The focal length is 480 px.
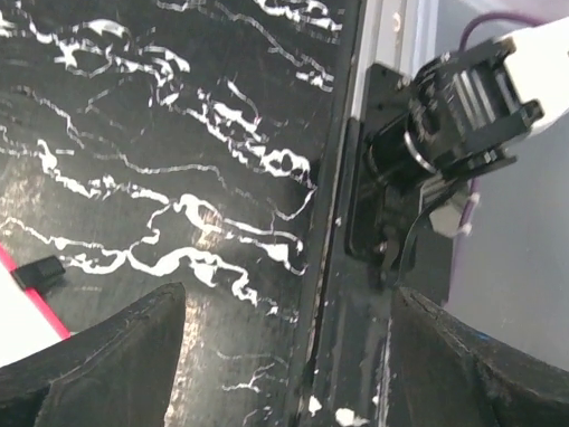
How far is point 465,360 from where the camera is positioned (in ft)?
0.283

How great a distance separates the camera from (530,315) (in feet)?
1.584

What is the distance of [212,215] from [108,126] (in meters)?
0.097

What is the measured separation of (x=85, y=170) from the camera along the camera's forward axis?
0.335 m

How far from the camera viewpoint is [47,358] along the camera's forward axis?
87mm

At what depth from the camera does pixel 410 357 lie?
0.125 metres

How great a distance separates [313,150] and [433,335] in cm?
32.8

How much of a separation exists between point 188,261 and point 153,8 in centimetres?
20.6

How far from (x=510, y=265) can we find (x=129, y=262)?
37.5cm

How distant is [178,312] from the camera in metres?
0.142

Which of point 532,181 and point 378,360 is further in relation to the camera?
point 532,181

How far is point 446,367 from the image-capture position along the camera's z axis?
0.315 ft

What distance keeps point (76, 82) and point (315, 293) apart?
237 millimetres

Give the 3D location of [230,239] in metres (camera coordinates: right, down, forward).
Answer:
(-0.040, 0.020, 0.366)

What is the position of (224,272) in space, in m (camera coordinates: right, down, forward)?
(-0.044, 0.043, 0.356)

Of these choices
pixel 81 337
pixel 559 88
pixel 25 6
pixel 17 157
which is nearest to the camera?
pixel 81 337

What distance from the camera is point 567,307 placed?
510mm

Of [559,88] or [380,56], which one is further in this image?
[380,56]

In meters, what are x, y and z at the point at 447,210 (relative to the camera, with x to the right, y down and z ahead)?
(0.160, -0.003, 0.471)

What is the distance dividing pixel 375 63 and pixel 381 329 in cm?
25.5

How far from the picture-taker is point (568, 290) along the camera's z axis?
52.0 cm

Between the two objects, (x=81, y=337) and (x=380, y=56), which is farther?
(x=380, y=56)

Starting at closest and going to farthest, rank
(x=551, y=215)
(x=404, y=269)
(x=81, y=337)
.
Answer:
(x=81, y=337) < (x=404, y=269) < (x=551, y=215)
